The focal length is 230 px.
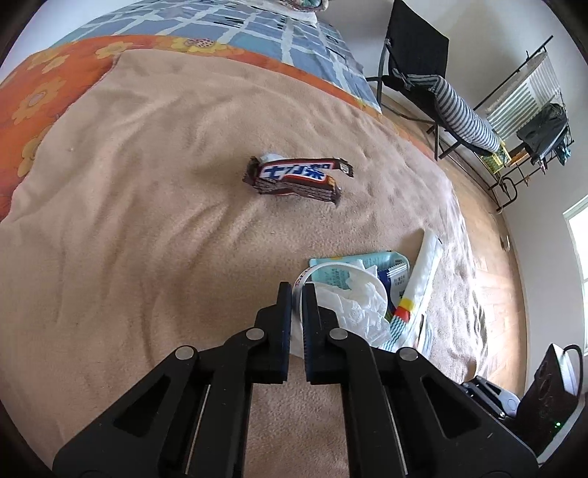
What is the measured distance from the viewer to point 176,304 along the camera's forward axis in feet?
0.38

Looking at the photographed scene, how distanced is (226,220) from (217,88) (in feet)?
0.51

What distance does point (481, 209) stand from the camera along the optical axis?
1482 millimetres

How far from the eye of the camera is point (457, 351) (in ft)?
0.70

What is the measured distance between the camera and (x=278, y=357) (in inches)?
2.71

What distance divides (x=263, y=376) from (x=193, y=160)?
0.15 meters

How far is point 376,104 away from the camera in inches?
18.03

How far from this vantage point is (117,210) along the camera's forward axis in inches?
4.61

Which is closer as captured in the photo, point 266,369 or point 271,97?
point 266,369

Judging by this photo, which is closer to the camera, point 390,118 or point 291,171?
point 291,171

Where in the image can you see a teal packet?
(352, 261)

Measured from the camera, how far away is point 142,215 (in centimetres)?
12.5

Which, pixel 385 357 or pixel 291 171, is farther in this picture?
pixel 291 171

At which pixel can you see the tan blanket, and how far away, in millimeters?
[146,220], 125 millimeters

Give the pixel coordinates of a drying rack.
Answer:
(529, 103)

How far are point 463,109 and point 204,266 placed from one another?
98.5 cm

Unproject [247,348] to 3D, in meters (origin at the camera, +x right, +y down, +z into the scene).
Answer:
(-0.016, 0.040, 0.069)

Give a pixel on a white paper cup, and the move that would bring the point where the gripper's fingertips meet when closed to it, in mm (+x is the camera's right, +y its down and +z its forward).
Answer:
(349, 290), offset (35, 2, 7)

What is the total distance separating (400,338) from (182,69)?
339 mm

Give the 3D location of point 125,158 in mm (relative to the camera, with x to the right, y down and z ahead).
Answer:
(-129, -57, 130)

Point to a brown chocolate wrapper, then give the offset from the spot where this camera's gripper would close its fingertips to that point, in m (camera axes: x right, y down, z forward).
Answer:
(297,178), offset (0.002, -0.073, 0.029)

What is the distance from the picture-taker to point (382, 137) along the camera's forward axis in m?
0.31
